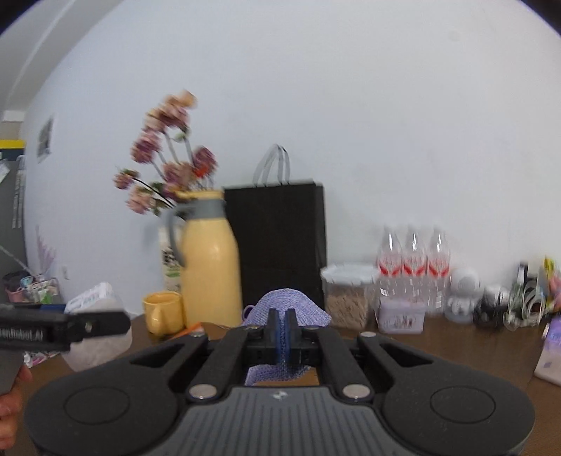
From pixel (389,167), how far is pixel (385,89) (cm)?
22.2 centimetres
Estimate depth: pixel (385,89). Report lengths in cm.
55.1 centimetres
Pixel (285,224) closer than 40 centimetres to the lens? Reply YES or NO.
NO
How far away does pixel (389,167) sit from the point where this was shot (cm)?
59.1 centimetres
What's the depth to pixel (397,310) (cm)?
51.3 centimetres
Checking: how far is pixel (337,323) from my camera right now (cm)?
57.0 centimetres
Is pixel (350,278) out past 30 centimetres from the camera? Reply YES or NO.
YES
